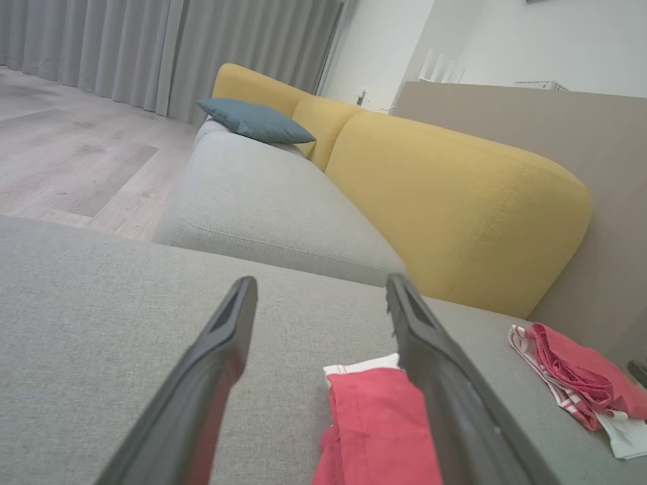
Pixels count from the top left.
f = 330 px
How far back from the lens is the surface at (504, 38)?
[1] 1598 mm
[2] 3429 mm
1
Does the camera see the garment at (376, 424) at a greater distance than the surface at (634, 211)?
[1] Yes
[2] No
2
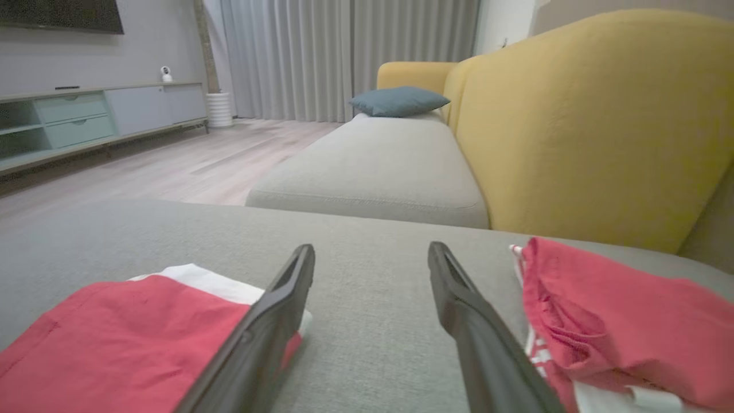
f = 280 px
How far back from the lens is the garment at (120, 338)?
[1] 176 mm
[2] 353 mm
[3] 1422 mm
[4] 708 mm
1
Does the camera see the surface at (118, 260) at a greater distance than the surface at (393, 111)?
[1] No
[2] Yes
1
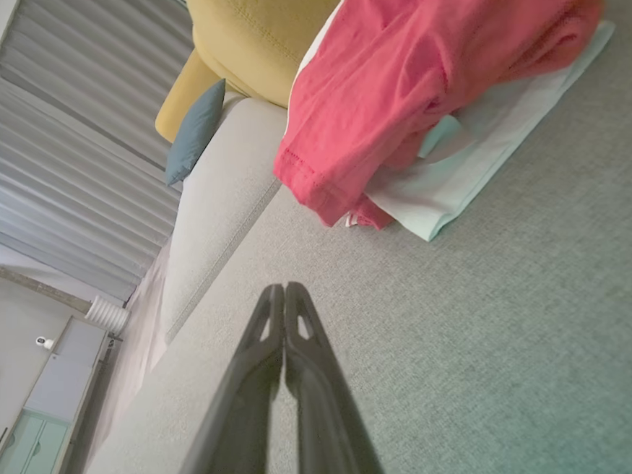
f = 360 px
How far back from the lens is the surface at (602, 381)?
[1] 227 mm
[2] 32 mm
[3] 117 mm
[4] 61 mm
3
Does the camera see the surface at (368, 258) at a greater distance than the red garment at (396, 72)?
[1] No
[2] Yes
2
